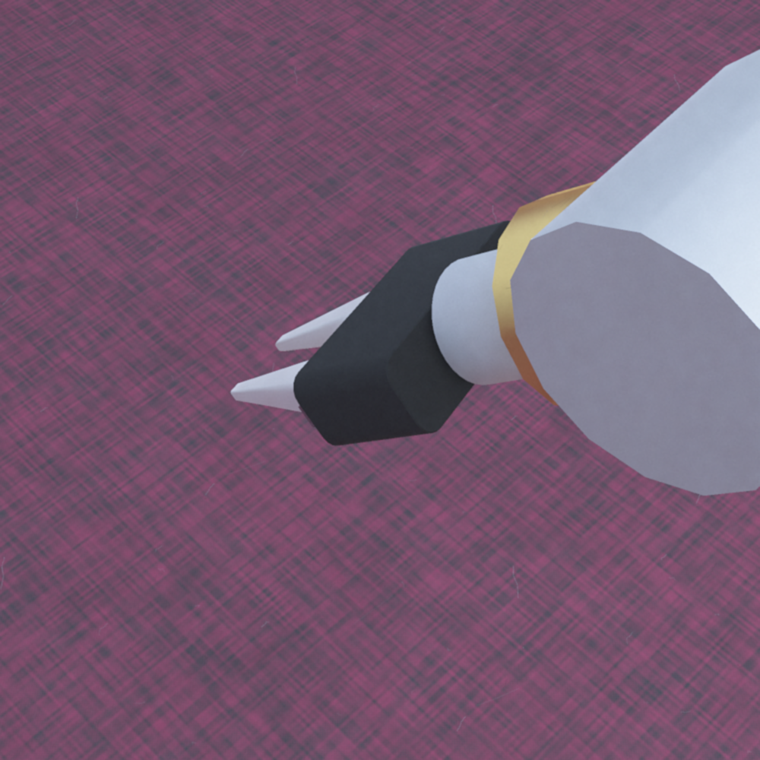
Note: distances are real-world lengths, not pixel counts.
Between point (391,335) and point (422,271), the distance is 1.9 inches.
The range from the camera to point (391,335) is 19.7 inches.
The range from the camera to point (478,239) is 21.0 inches.
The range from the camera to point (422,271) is 21.2 inches.
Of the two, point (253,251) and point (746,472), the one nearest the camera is point (746,472).
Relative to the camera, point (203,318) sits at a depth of 43.7 inches.
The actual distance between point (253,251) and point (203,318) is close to 3.2 inches.
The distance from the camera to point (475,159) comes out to 48.3 inches.
